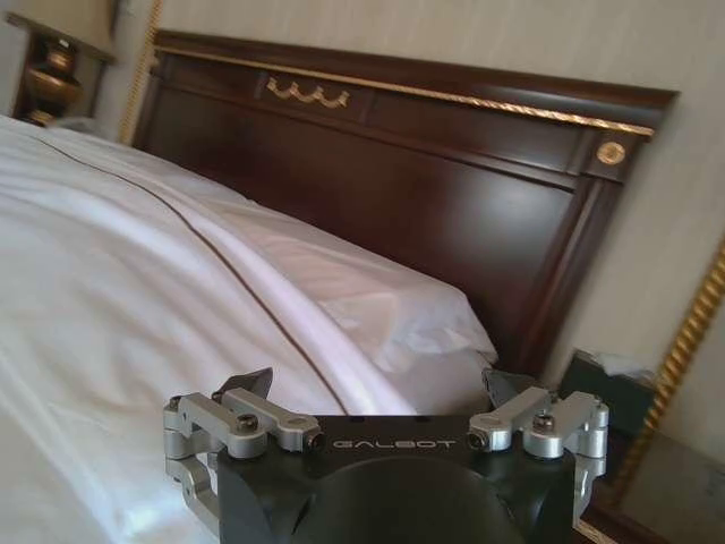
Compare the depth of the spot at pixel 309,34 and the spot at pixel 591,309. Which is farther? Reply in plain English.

The more distant is the spot at pixel 309,34.

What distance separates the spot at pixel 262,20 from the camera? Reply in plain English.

About 1.61 metres from the camera.

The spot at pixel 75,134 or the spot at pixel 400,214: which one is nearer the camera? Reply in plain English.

The closer one is the spot at pixel 400,214.

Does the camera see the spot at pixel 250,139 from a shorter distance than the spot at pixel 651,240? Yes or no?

No.

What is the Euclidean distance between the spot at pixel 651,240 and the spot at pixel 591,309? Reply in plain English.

About 0.18 metres apart.

